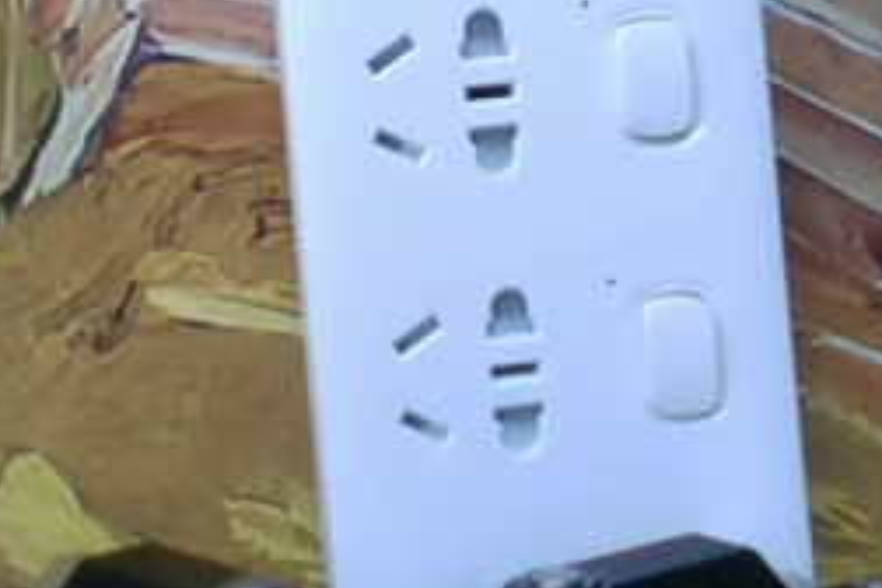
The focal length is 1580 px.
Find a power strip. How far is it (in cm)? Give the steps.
Location: (526, 78)
Edges: (300, 240), (774, 198)
Size in pixels = sqrt((774 - 300)**2 + (240 - 198)**2) = 476 px
True size ~ 7.1 cm
Depth = focal length * true size / size in pixels = 1580 * 7.1 / 476 = 23.6 cm
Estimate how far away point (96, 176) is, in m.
0.254
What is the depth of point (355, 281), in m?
0.229
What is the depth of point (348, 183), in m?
0.229
